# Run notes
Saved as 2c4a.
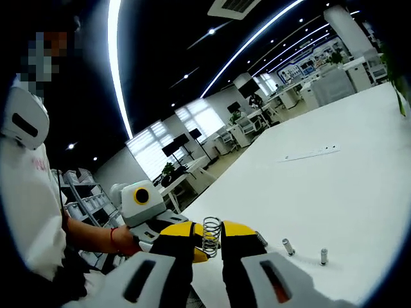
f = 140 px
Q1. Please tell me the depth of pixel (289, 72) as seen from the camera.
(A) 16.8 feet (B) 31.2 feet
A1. (A) 16.8 feet

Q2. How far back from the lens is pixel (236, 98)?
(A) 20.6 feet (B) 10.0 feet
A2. (A) 20.6 feet

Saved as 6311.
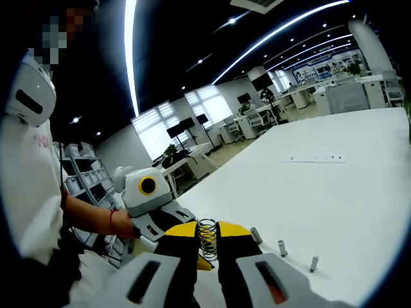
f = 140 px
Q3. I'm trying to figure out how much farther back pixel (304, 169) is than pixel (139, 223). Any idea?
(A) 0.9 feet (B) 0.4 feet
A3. (A) 0.9 feet

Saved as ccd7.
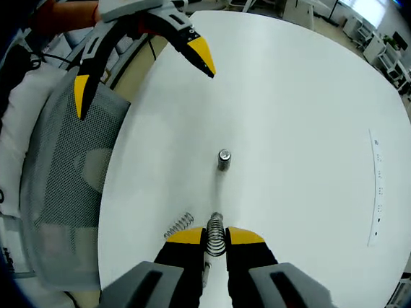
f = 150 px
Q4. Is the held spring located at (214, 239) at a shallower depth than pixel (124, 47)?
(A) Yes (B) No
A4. (A) Yes

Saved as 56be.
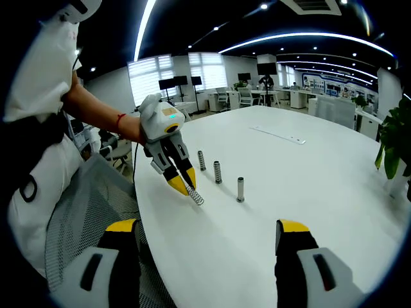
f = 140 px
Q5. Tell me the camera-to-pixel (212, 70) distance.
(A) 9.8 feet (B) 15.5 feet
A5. (B) 15.5 feet

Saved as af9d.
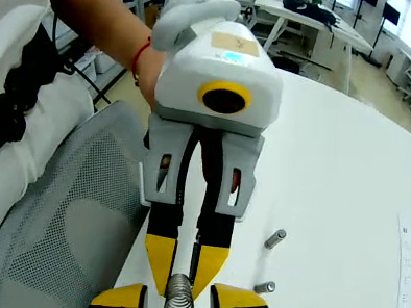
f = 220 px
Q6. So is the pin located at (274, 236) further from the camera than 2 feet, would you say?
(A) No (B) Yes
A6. (A) No

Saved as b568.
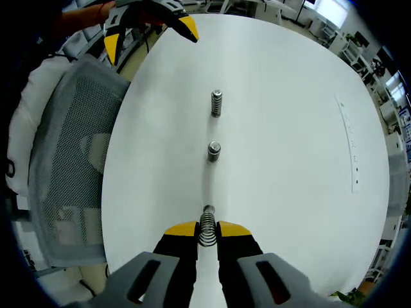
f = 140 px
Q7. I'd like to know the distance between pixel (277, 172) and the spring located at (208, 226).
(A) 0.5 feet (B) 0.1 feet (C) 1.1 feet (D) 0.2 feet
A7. (A) 0.5 feet

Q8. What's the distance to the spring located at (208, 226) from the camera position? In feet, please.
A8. 0.4 feet

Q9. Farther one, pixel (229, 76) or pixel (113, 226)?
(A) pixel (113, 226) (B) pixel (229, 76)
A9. (B) pixel (229, 76)

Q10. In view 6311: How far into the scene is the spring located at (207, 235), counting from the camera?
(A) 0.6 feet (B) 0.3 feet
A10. (B) 0.3 feet

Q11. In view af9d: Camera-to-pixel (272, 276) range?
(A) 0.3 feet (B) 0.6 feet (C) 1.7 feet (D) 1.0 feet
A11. (D) 1.0 feet

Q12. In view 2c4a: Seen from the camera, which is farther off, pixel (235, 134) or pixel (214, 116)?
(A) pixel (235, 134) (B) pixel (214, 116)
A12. (B) pixel (214, 116)

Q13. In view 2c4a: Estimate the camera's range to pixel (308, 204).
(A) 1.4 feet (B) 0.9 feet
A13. (B) 0.9 feet

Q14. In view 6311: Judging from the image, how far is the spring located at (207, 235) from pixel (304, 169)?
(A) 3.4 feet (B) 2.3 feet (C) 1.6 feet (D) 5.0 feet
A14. (C) 1.6 feet

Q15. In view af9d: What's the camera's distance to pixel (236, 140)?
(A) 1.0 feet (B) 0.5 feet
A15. (B) 0.5 feet

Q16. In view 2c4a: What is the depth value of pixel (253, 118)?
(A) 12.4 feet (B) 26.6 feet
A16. (A) 12.4 feet

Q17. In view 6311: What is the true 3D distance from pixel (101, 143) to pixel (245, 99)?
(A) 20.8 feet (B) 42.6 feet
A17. (A) 20.8 feet

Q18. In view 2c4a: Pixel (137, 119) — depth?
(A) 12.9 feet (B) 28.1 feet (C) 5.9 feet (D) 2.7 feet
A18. (A) 12.9 feet

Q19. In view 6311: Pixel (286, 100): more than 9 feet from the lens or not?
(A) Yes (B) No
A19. (A) Yes

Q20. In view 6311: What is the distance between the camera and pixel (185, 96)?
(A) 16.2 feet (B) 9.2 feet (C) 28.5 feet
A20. (A) 16.2 feet

